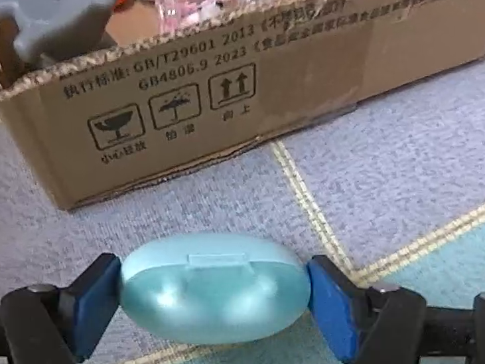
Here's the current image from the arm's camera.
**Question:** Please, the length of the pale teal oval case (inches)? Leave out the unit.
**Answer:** 2.1

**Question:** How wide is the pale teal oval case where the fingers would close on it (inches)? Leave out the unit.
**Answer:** 1.3

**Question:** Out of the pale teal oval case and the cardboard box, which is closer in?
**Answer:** pale teal oval case

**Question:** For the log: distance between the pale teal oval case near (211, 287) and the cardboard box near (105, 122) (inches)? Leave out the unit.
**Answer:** 3.2

